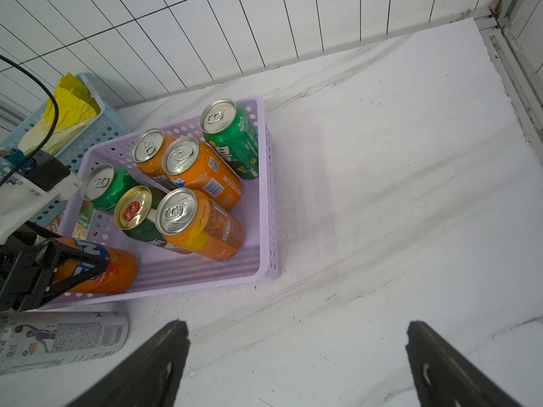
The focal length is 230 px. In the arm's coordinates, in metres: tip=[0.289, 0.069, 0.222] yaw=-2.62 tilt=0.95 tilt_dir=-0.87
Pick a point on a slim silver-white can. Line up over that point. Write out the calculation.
Slim silver-white can: pixel (44, 329)
Going straight down, the gripper lands at: (340, 328)
Gap right in the picture ≈ -0.321 m
Gap up in the picture ≈ -0.005 m
Picture right, in the arm's axes = (cos(yaw), sin(yaw)) = (cos(-2.62), sin(-2.62)) = (-0.867, -0.498)
Picture up, in the arm's axes = (-sin(yaw), cos(yaw)) = (0.498, -0.867)
Move = gap right · picture right + gap up · picture up = -0.321 · (-0.867, -0.498) + (-0.005) · (0.498, -0.867) = (0.276, 0.164) m
Goal = tip + move = (0.289, 0.069) + (0.276, 0.164) = (0.565, 0.233) m
Distance to move = √(0.276² + 0.164²) = 0.321 m
Lined up before moving (within 0.02 m)? 0.321 ≥ 0.02, so no
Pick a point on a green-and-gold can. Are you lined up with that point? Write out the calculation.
Green-and-gold can: pixel (227, 129)
Going straight down, the gripper lands at: (340, 328)
Gap right in the picture ≈ -0.118 m
Gap up in the picture ≈ 0.213 m
Picture right, in the arm's axes = (cos(yaw), sin(yaw)) = (cos(-2.62), sin(-2.62)) = (-0.867, -0.498)
Picture up, in the arm's axes = (-sin(yaw), cos(yaw)) = (0.498, -0.867)
Move = gap right · picture right + gap up · picture up = -0.118 · (-0.867, -0.498) + 0.213 · (0.498, -0.867) = (0.208, -0.126) m
Goal = tip + move = (0.289, 0.069) + (0.208, -0.126) = (0.497, -0.057) m
Distance to move = √(0.208² + (-0.126)²) = 0.243 m
Lined up (within 0.02 m)? 0.243 ≥ 0.02, so no
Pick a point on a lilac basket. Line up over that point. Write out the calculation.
Lilac basket: pixel (171, 272)
Going straight down, the gripper lands at: (340, 328)
Gap right in the picture ≈ -0.262 m
Gap up in the picture ≈ 0.072 m
Picture right, in the arm's axes = (cos(yaw), sin(yaw)) = (cos(-2.62), sin(-2.62)) = (-0.867, -0.498)
Picture up, in the arm's axes = (-sin(yaw), cos(yaw)) = (0.498, -0.867)
Move = gap right · picture right + gap up · picture up = -0.262 · (-0.867, -0.498) + 0.072 · (0.498, -0.867) = (0.263, 0.068) m
Goal = tip + move = (0.289, 0.069) + (0.263, 0.068) = (0.552, 0.137) m
Distance to move = √(0.263² + 0.068²) = 0.272 m
Lined up before moving (within 0.02 m)? 0.272 ≥ 0.02, so no
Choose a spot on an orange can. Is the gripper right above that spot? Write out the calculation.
Orange can: pixel (195, 168)
Going straight down, the gripper lands at: (340, 328)
Gap right in the picture ≈ -0.157 m
Gap up in the picture ≈ 0.165 m
Picture right, in the arm's axes = (cos(yaw), sin(yaw)) = (cos(-2.62), sin(-2.62)) = (-0.867, -0.498)
Picture up, in the arm's axes = (-sin(yaw), cos(yaw)) = (0.498, -0.867)
Move = gap right · picture right + gap up · picture up = -0.157 · (-0.867, -0.498) + 0.165 · (0.498, -0.867) = (0.218, -0.065) m
Goal = tip + move = (0.289, 0.069) + (0.218, -0.065) = (0.507, 0.004) m
Distance to move = √(0.218² + (-0.065)²) = 0.227 m
Lined up (within 0.02 m)? 0.227 ≥ 0.02, so no
